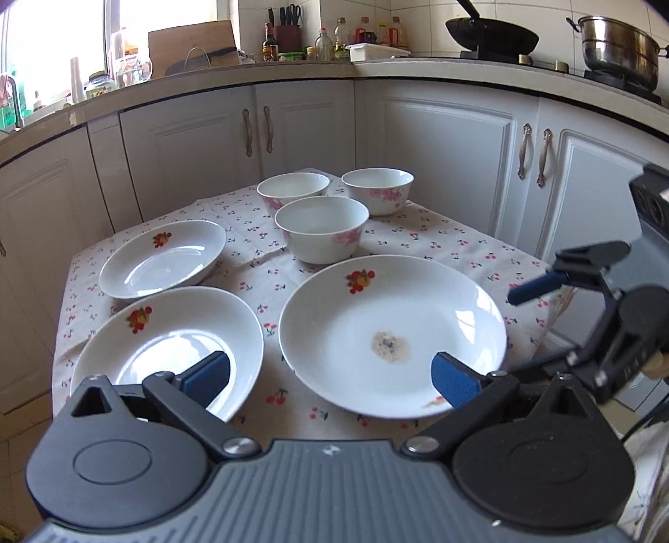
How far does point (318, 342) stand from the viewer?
0.853ft

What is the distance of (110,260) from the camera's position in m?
0.35

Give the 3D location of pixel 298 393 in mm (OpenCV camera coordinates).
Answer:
(-25, 85, 223)

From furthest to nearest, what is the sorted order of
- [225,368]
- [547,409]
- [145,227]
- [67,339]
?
[145,227] > [67,339] > [225,368] > [547,409]

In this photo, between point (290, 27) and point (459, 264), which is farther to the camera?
point (290, 27)

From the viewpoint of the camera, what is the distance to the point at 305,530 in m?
0.04

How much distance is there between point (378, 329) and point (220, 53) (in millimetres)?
1230

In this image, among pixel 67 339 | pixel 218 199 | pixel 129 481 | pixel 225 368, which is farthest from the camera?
pixel 218 199

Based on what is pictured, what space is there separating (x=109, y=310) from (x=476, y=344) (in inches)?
15.74

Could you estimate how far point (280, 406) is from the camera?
215 millimetres

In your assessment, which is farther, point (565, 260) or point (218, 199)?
point (218, 199)

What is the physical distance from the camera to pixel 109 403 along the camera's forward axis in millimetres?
70

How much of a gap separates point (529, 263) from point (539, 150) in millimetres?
426

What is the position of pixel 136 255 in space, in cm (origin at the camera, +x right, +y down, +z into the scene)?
(-28.1, -3.6, 38.5)

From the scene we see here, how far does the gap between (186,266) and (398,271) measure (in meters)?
0.27

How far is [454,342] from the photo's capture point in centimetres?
25.2

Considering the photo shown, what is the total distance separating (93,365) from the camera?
214 mm

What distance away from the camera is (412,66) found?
0.68 meters

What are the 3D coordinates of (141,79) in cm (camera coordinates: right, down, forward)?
(-48.7, -51.7, 56.3)

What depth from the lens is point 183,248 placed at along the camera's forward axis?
1.360ft

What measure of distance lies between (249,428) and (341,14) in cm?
143.8

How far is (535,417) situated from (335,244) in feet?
0.93

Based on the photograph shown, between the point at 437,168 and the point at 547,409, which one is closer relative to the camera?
the point at 547,409
